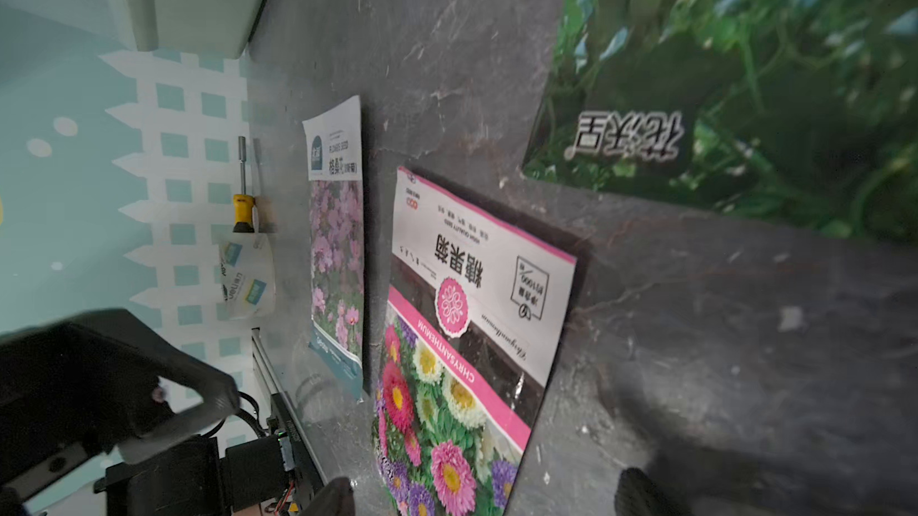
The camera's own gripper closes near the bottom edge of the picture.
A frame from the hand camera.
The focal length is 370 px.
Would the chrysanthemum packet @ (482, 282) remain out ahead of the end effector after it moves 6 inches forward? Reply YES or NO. NO
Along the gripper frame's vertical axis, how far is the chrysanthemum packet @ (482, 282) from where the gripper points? 1.1 inches up
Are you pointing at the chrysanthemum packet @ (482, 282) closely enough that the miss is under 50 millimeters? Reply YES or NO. YES
